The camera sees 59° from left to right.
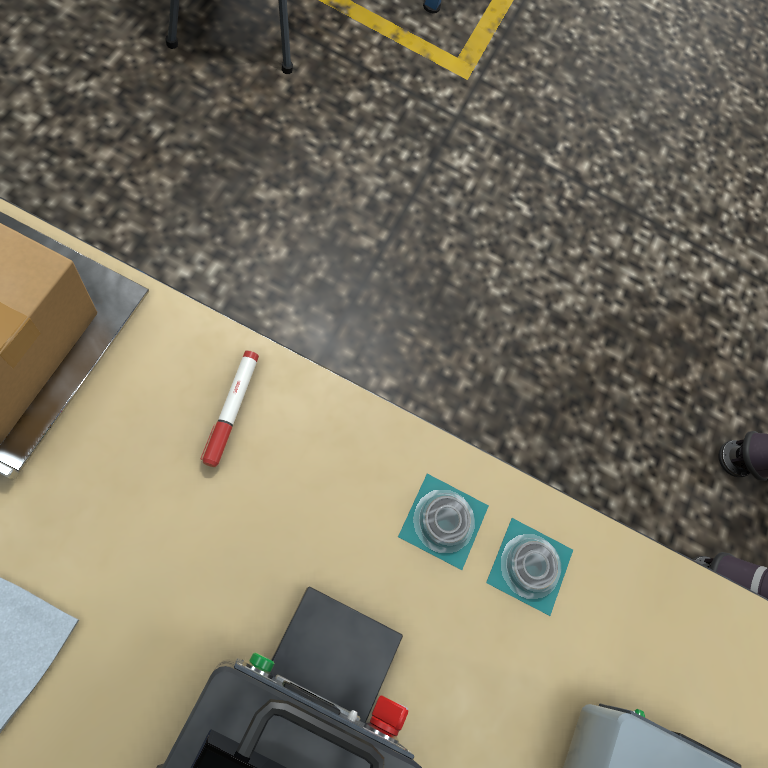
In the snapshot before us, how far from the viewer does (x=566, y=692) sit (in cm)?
72.4

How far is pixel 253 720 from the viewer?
1.690 feet

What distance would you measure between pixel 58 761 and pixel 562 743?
49.3 cm

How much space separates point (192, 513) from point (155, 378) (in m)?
0.156

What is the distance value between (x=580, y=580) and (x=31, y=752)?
57.6 cm

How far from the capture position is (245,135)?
1818 millimetres

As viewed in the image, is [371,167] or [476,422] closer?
[476,422]

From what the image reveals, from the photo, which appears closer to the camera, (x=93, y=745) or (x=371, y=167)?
(x=93, y=745)

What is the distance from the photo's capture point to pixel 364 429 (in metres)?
0.777

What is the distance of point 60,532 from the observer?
68.1 centimetres

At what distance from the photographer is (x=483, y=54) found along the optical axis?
2.075 meters

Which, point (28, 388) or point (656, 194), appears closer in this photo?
point (28, 388)

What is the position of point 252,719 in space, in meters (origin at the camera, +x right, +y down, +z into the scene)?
(-0.101, 0.257, 0.517)

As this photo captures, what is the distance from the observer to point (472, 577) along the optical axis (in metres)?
0.745

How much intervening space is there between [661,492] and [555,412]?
0.332 metres

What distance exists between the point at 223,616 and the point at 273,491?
136 millimetres

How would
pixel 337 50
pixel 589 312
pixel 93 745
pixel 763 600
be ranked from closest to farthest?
1. pixel 93 745
2. pixel 763 600
3. pixel 589 312
4. pixel 337 50

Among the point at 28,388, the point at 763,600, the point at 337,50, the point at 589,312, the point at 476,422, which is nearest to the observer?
the point at 28,388

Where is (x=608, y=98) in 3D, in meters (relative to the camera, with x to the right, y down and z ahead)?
(0.702, -0.893, 2.114)

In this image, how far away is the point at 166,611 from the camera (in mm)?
676

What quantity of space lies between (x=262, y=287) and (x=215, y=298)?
0.387 ft

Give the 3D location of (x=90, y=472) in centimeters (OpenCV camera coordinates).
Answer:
(-30.6, 9.2, 70.5)

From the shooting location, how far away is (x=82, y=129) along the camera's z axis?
68.16 inches
